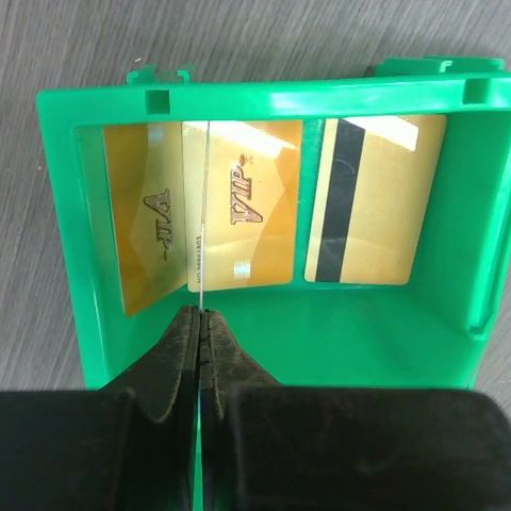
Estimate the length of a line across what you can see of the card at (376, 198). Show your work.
True size ≈ 5.4 cm
Opposite edges: (316, 190), (426, 205)
Apparent size = √((426 - 316)² + (205 - 190)²) = 111 px
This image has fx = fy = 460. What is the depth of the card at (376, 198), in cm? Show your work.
Distance from the camera = focal length × true size / apparent size = 460 × 5.4 / 111 = 22.4 cm
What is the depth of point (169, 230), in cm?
20.7
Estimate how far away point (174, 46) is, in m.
0.196
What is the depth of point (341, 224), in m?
0.226
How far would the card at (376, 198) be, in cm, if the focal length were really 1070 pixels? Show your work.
Distance from the camera = focal length × true size / apparent size = 1070 × 5.4 / 111 = 52.1 cm
